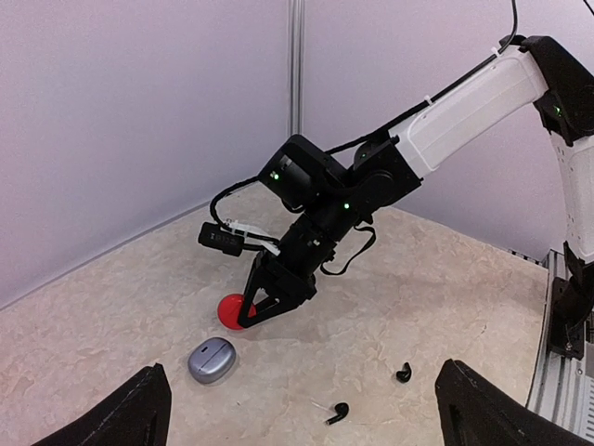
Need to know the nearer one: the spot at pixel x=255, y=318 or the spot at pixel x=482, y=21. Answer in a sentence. Between the spot at pixel x=482, y=21 and the spot at pixel x=255, y=318, the nearer to the camera turns out to be the spot at pixel x=255, y=318.
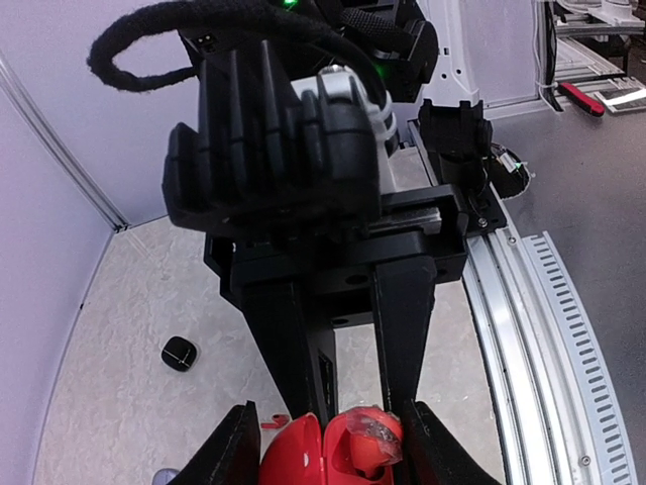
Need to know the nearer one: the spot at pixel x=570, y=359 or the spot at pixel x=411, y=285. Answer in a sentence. Between the spot at pixel x=411, y=285 and the spot at pixel x=570, y=359, the nearer to the camera turns out to be the spot at pixel x=411, y=285.
